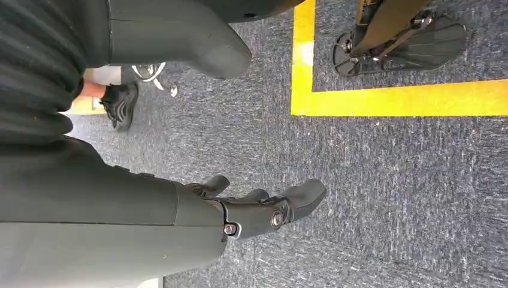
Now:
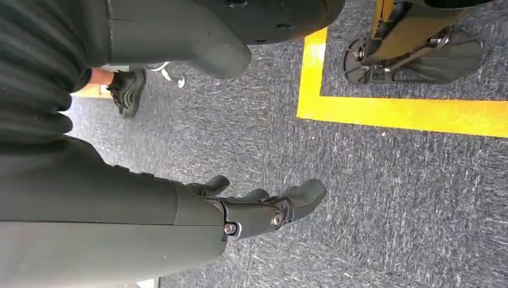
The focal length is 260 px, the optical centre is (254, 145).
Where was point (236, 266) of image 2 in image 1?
[241, 271]
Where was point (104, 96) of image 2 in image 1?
[97, 112]
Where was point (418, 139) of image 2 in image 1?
[412, 125]
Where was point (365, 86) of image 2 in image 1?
[356, 77]
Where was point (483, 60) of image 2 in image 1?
[467, 42]
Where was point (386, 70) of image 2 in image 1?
[375, 59]
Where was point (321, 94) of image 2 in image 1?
[314, 90]
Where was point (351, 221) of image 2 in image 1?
[353, 213]
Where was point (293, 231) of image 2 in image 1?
[296, 229]
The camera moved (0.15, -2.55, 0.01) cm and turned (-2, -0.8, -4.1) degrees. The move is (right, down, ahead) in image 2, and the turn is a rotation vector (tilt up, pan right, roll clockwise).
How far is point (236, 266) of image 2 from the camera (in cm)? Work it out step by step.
Match in image 1: (241, 271)
Lens distortion: small
With the camera's turn undone = (241, 271) rotated by (2, 0.8, 4.1) degrees = (236, 259)
Parallax in y = 259 - 266 = -7 px, too small to triangulate
Depth ~ 97.5 cm
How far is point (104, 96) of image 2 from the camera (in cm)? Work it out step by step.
Match in image 1: (97, 112)
Lens distortion: small
With the camera's turn undone = (97, 112) rotated by (2, 0.8, 4.1) degrees = (104, 92)
Parallax in y = 92 - 96 = -4 px, too small to triangulate
Depth ~ 160.6 cm
